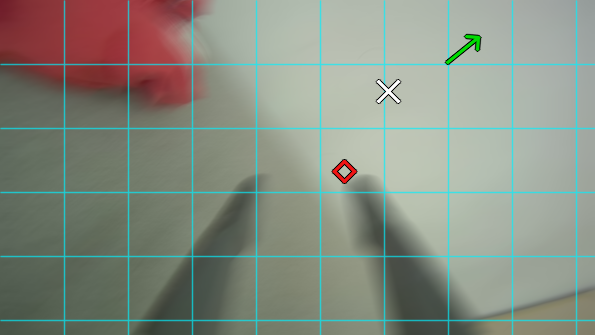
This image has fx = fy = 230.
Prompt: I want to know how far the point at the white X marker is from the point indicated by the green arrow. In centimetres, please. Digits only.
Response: 22.6

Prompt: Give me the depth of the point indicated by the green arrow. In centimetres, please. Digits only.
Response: 49.8

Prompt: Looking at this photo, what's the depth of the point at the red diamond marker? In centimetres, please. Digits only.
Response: 70.6

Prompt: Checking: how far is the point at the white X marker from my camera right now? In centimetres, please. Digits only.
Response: 57.5

